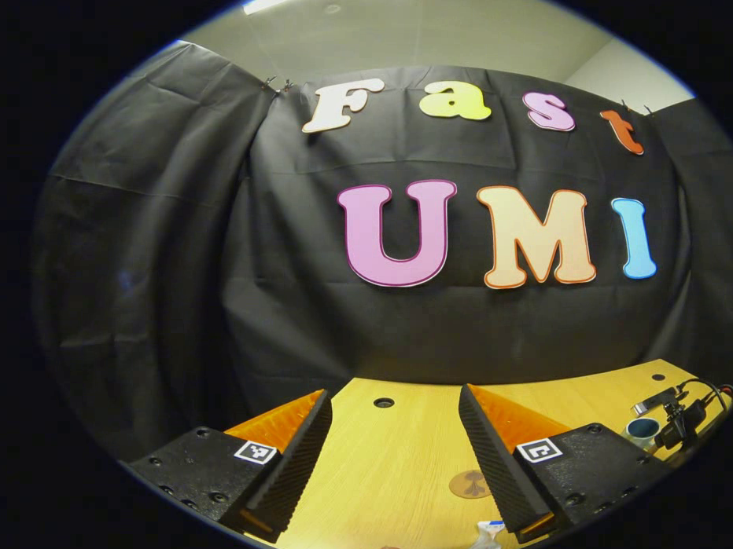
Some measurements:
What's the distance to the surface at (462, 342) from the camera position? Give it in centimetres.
61.4 cm

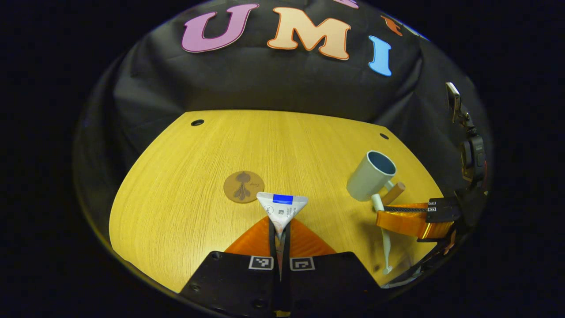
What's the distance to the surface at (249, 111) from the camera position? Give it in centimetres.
57.6 cm

